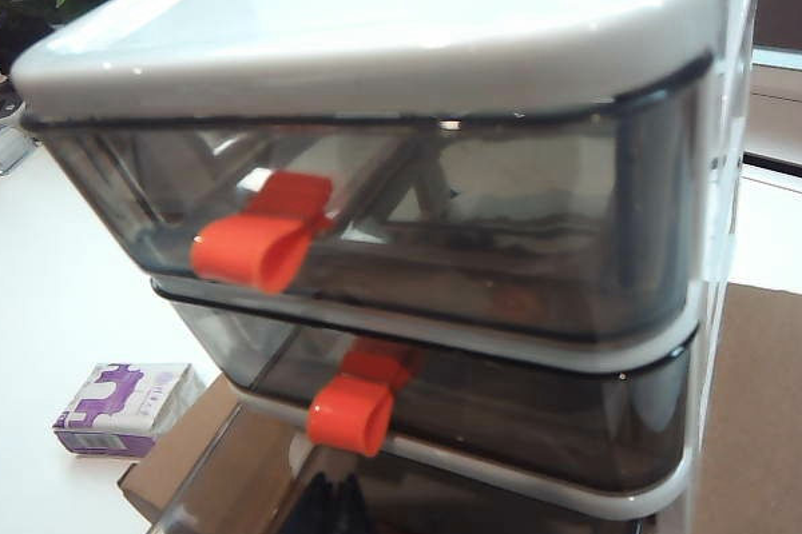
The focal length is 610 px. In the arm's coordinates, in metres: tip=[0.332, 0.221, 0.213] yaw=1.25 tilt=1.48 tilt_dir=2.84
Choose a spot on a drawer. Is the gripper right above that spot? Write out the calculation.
Drawer: at (493, 254)
Going straight down, the gripper lands: below the image
Error right in the image: about 0.031 m
Error up in the image: about 0.022 m
Image right, in the arm's axes = (cos(yaw), sin(yaw)) = (cos(1.25), sin(1.25)) = (0.315, 0.949)
Image up, in the arm's axes = (-sin(yaw), cos(yaw)) = (-0.949, 0.315)
Move = error right * image right + error up * image up = 0.031 * (0.315, 0.949) + 0.022 * (-0.949, 0.315) = (-0.011, 0.036) m
Target = tip + move = (0.332, 0.221) + (-0.011, 0.036) = (0.321, 0.257) m
Distance to move = sqrt((-0.011)^2 + 0.036^2) = 0.038 m
Lined up (within 0.02 m)? 0.038 >= 0.02, so no
